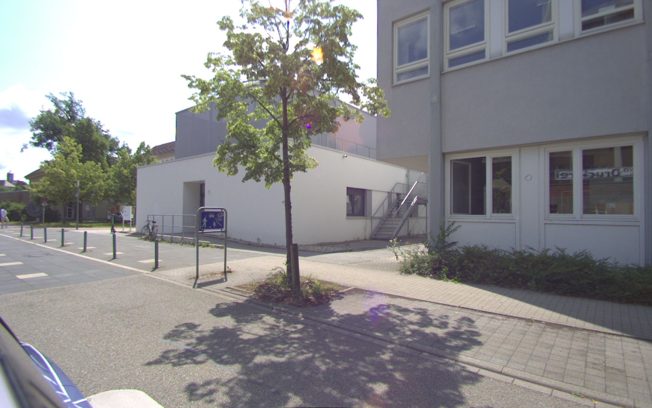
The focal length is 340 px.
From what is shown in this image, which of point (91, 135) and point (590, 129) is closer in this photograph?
point (590, 129)

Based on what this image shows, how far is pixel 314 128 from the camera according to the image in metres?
5.90

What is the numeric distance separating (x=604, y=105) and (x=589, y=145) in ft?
2.82

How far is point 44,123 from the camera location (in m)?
46.7

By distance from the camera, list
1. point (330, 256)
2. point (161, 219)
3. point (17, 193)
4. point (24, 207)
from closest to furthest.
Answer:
point (330, 256)
point (161, 219)
point (24, 207)
point (17, 193)

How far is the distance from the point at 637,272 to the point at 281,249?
10315 mm

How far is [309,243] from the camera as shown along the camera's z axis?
48.8ft

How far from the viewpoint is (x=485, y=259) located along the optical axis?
743 centimetres

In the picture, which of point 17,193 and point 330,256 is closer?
point 330,256

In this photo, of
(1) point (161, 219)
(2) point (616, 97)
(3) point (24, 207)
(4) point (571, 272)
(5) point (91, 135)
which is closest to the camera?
(4) point (571, 272)

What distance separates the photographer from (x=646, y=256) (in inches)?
278

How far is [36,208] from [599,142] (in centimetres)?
5533

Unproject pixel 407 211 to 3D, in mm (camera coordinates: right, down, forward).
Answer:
(4952, 503, 19392)

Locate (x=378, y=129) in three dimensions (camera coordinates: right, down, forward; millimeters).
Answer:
(1871, -2311, 10938)

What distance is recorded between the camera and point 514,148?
8.66 metres

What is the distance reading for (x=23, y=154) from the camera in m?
47.9

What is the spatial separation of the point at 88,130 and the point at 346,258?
4980 centimetres

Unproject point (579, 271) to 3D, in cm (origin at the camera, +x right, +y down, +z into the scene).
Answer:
(471, 121, 618)

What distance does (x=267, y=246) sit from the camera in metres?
14.4

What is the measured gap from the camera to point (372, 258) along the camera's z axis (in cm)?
1126

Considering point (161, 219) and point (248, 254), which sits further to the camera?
point (161, 219)

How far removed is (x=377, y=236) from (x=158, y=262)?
40.2ft

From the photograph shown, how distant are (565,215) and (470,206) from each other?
2.56 metres
